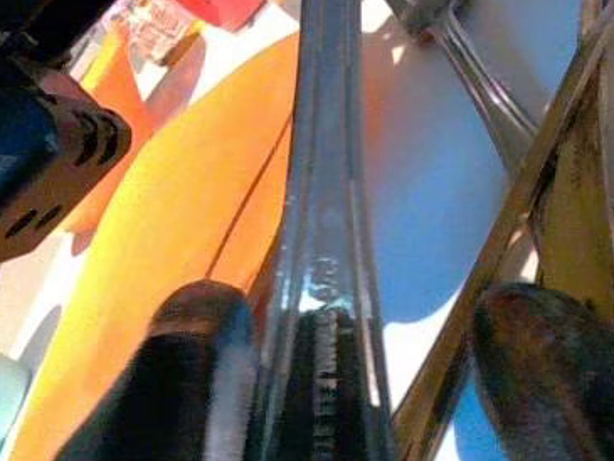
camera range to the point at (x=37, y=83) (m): 0.091
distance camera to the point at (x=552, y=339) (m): 0.081
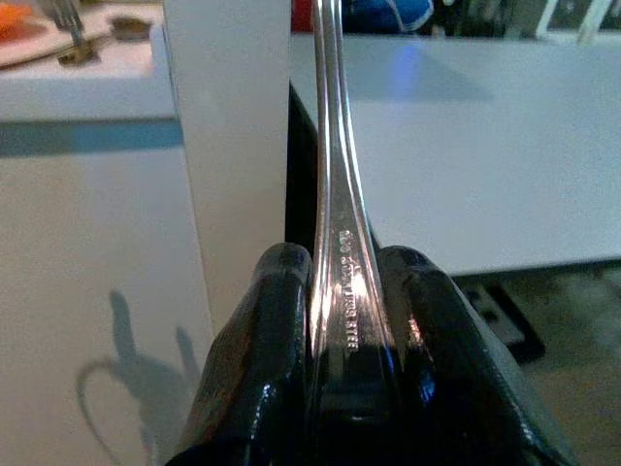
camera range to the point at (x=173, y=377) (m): 0.567
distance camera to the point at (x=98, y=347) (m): 0.502
